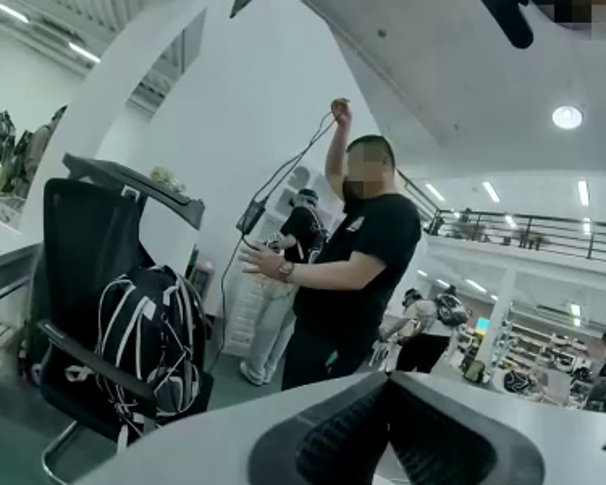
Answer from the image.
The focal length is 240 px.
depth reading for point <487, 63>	11 ft
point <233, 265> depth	8 ft
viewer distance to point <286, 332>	6 ft
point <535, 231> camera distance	12 ft
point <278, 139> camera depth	8 ft
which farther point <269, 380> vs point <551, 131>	point <551, 131>
